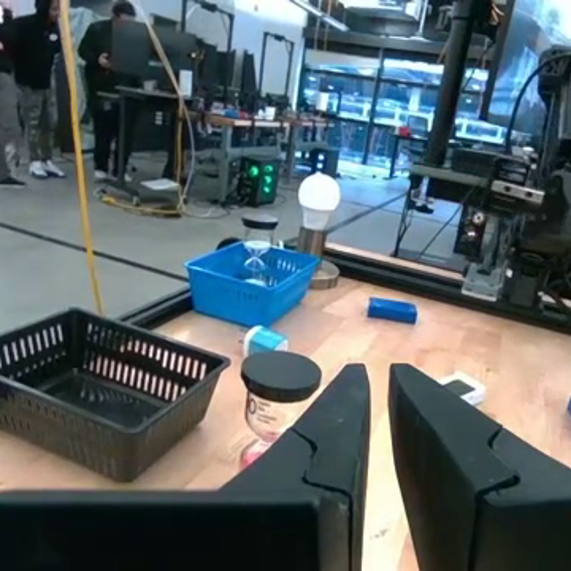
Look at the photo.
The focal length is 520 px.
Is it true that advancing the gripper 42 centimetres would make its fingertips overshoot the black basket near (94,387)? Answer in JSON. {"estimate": true}
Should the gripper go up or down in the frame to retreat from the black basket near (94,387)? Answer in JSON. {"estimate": "up"}
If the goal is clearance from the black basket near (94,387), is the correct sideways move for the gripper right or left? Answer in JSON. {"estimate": "right"}
